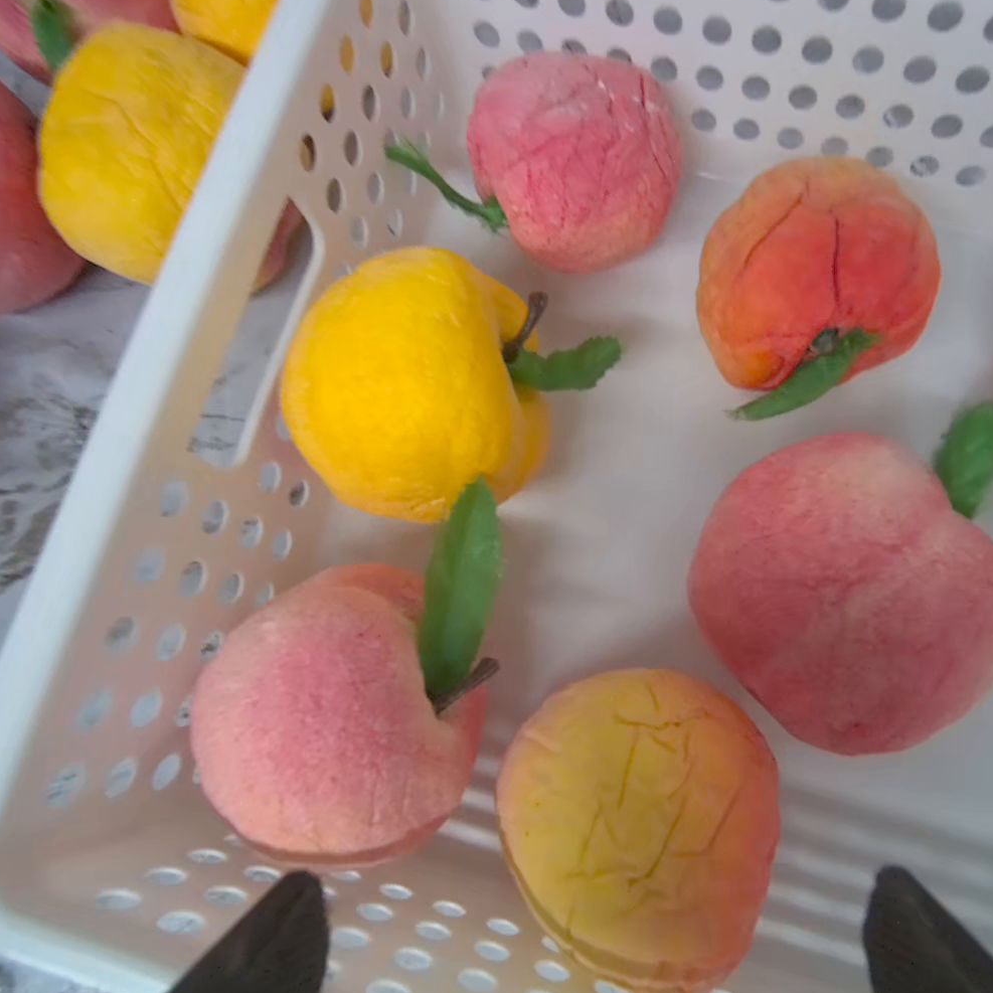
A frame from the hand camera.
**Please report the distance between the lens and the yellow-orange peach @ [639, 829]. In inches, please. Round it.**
6 in

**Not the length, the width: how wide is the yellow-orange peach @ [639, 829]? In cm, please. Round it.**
6 cm

